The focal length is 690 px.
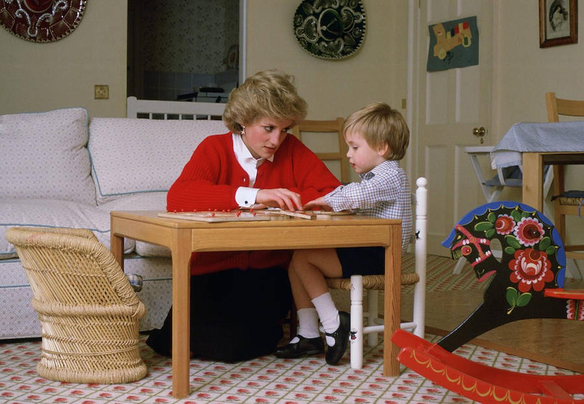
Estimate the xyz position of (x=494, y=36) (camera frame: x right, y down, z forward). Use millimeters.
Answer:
(1425, -1163, 4883)

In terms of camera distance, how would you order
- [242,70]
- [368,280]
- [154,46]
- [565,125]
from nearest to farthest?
[368,280] → [565,125] → [242,70] → [154,46]

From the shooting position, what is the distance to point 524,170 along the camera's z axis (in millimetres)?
2709

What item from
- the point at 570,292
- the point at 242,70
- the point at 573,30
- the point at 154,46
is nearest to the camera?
the point at 570,292

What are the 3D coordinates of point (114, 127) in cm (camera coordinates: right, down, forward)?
(-81, -34, 315)

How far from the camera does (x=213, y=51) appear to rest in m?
7.36

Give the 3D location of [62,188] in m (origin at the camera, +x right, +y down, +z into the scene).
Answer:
(-0.97, -0.06, 2.92)

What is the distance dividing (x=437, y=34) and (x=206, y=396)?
13.5 feet

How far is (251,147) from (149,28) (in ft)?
17.6

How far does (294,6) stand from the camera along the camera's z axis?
543 centimetres

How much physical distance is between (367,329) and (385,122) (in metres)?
0.64

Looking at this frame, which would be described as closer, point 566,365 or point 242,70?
point 566,365

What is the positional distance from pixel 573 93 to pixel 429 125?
4.14 ft

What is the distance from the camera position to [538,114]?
4.57 metres

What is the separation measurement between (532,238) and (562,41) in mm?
3105

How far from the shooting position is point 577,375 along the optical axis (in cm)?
175

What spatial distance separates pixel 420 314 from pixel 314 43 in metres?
3.66

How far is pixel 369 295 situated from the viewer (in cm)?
246

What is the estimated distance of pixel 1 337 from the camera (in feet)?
7.71

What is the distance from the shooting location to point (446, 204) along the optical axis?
17.2 ft

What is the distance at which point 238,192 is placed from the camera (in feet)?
6.99

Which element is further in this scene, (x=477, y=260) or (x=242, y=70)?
(x=242, y=70)

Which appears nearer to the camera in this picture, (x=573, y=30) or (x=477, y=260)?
(x=477, y=260)
